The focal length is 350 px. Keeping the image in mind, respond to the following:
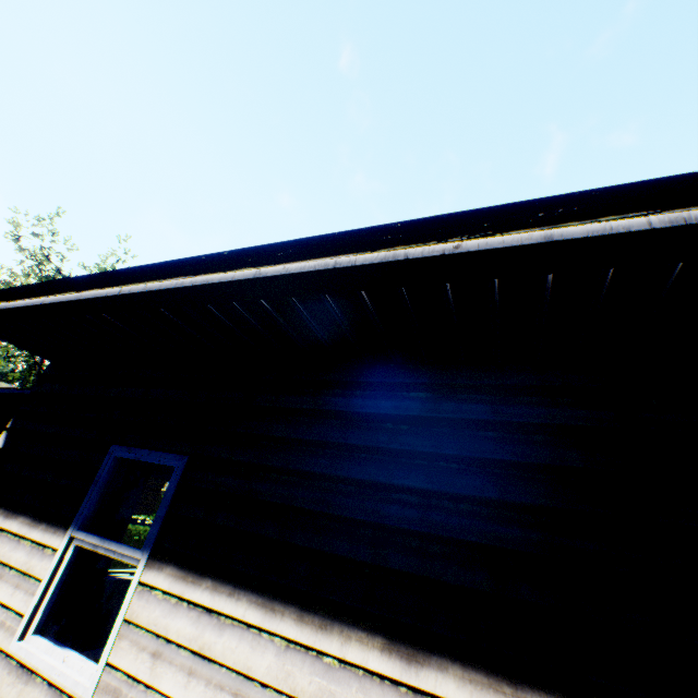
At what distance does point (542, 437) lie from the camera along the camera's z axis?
2.11 meters

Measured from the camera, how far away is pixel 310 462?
2.59 meters

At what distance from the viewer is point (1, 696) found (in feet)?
8.36

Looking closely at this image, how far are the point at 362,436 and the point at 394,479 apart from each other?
0.38 meters

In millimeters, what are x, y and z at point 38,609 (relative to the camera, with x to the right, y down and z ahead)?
(-2528, 2119, 2844)

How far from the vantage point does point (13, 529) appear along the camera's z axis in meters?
3.37

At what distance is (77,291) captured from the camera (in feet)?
8.60

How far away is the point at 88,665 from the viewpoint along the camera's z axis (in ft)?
8.20

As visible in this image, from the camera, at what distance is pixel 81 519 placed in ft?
10.2

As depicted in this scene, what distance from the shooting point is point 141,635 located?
2.40m

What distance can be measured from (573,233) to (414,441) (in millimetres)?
1558

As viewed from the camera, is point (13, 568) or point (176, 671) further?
point (13, 568)

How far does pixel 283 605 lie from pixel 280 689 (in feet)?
1.25

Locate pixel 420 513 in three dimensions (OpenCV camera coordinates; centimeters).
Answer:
(44, 101, 215)

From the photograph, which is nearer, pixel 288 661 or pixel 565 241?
pixel 565 241

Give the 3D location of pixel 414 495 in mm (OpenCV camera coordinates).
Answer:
(418, 928, 2209)

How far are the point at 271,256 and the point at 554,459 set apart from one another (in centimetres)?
198

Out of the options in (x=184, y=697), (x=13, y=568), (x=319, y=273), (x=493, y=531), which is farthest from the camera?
(x=13, y=568)

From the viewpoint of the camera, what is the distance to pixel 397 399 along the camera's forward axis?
2.59 meters

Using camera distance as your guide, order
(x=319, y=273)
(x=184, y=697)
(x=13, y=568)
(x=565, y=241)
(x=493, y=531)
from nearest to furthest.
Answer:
1. (x=565, y=241)
2. (x=319, y=273)
3. (x=493, y=531)
4. (x=184, y=697)
5. (x=13, y=568)

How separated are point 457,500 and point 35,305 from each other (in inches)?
139

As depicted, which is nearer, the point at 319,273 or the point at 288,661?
the point at 319,273

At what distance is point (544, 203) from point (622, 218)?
0.27m
